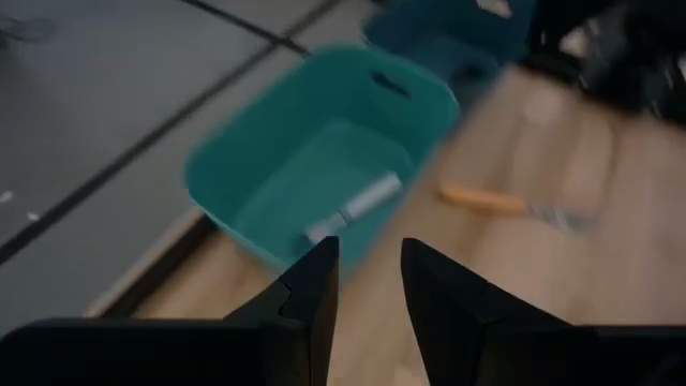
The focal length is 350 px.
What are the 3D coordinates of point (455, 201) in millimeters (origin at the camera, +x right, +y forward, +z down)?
(141, 446, 6)

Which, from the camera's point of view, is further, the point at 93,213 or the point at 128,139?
the point at 128,139

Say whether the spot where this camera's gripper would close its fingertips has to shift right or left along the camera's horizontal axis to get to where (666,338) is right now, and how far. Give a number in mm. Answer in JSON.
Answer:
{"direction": "right", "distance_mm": 22}

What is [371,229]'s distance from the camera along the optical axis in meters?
0.417

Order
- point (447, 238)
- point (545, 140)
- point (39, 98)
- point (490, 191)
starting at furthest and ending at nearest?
point (39, 98) → point (545, 140) → point (490, 191) → point (447, 238)

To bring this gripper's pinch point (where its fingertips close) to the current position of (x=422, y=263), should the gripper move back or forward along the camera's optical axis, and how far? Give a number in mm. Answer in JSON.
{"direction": "back", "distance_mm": 24}

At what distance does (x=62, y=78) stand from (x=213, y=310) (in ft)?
6.803

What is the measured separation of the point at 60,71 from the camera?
1807 millimetres

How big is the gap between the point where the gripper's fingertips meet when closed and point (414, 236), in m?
0.317

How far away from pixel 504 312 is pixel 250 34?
2.295 m

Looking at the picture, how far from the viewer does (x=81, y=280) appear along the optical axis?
1.214 m

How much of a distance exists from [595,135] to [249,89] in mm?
1608

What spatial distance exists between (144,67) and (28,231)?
39.36 inches

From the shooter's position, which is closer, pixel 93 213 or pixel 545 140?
pixel 545 140

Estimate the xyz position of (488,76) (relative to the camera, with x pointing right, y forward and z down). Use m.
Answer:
(0.238, 0.575, -0.200)

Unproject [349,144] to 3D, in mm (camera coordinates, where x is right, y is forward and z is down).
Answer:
(7, 486, -73)

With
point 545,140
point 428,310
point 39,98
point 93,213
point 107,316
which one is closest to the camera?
point 428,310

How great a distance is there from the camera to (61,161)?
4.897 feet

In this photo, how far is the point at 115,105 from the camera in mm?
1687

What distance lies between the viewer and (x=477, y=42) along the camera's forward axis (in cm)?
60.2

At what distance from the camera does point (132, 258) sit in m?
1.265

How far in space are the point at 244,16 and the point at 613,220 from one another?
2.282m

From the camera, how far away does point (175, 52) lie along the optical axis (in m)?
1.933

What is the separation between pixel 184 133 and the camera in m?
1.605

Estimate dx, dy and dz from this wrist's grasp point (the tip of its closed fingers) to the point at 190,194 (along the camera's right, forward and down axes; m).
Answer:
(-0.152, 0.207, -0.021)

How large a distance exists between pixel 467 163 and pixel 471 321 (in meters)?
0.451

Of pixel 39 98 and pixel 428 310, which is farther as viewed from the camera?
pixel 39 98
